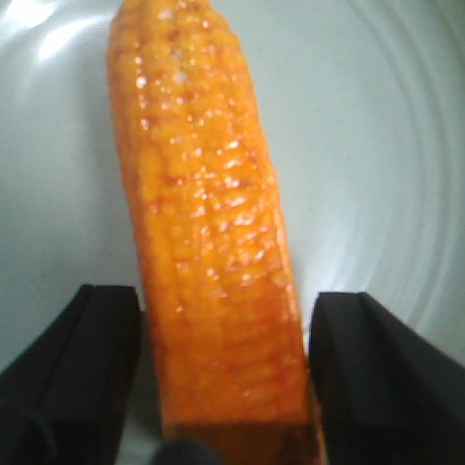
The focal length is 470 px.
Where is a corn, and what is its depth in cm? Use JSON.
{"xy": [199, 174], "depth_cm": 10.4}
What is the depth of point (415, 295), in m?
0.145
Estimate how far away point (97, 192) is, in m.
0.139
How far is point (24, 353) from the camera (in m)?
0.087
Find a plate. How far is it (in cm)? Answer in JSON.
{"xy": [394, 102], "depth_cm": 15.0}
